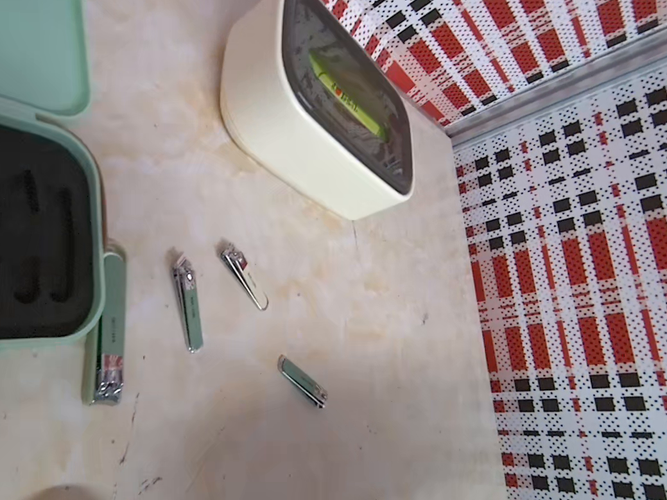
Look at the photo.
3D dist the point at (x=469, y=380) to the point at (x=116, y=166):
55 cm
the point at (x=152, y=187)–the point at (x=498, y=265) distance:
67 cm
distant one of the point at (x=469, y=380), the point at (x=183, y=452):
The point at (x=469, y=380)
the point at (x=246, y=47) camera depth:
32 cm
depth to the point at (x=152, y=187):
27 cm
the point at (x=246, y=47)–the point at (x=643, y=27) distance:
63 cm
the point at (x=643, y=27) depth from viewpoint:
71 cm
